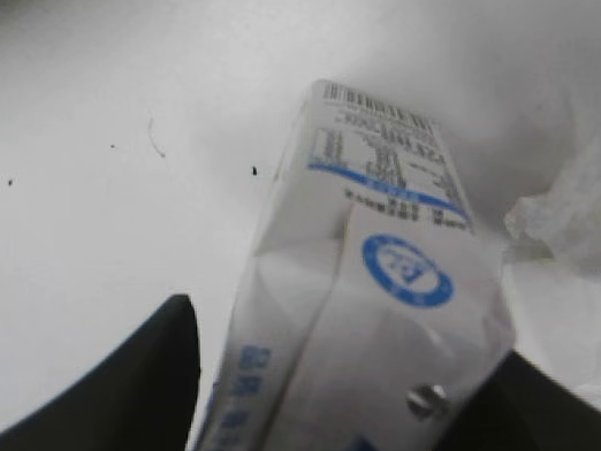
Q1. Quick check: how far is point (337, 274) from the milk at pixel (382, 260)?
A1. Close to 0.008m.

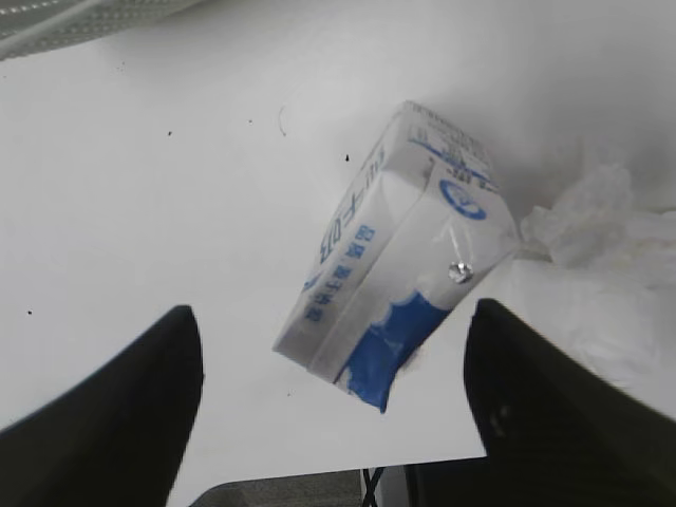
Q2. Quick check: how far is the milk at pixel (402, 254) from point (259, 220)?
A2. Close to 0.133m.

